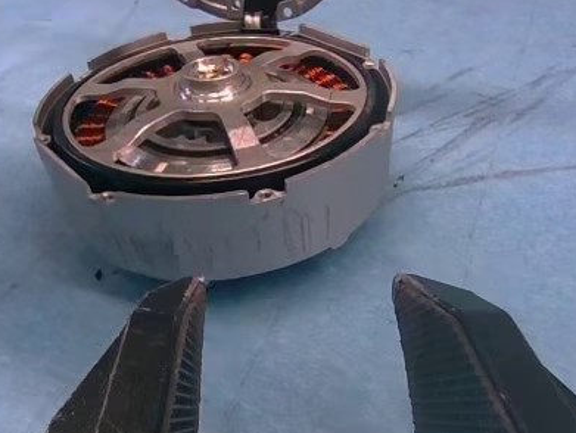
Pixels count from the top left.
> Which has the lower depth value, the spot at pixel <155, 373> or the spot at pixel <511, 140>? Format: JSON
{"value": "spot at pixel <155, 373>"}
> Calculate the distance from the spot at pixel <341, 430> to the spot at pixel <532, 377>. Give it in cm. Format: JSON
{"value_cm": 5.7}
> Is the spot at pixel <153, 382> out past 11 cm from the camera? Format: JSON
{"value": false}
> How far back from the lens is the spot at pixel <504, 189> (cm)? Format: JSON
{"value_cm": 17.3}
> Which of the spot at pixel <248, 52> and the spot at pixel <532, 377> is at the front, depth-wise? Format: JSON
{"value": "spot at pixel <532, 377>"}
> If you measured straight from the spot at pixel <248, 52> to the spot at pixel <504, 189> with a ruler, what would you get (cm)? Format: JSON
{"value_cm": 8.6}
